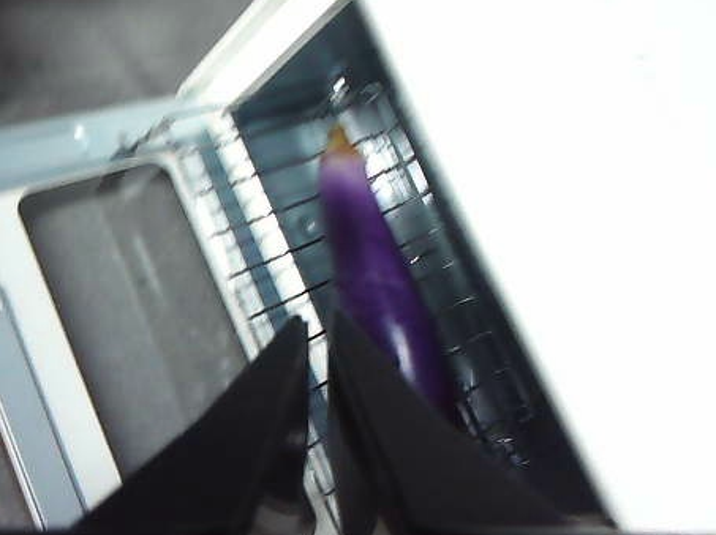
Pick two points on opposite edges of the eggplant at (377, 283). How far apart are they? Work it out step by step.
Actual size ≈ 4.0 cm
Edge pixels: (341, 299), (410, 269)
Size in the image = √((410 − 341)² + (299 − 269)²) = 75 px
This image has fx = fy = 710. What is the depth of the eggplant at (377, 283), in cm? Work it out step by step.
Distance from the camera = focal length × actual size / size in the image = 710 × 4.0 / 75 = 37.9 cm
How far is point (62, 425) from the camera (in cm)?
34.9
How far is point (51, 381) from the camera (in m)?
0.353
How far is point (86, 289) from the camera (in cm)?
40.1
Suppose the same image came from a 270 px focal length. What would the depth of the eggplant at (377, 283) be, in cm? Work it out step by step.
Distance from the camera = focal length × actual size / size in the image = 270 × 4.0 / 75 = 14.4 cm
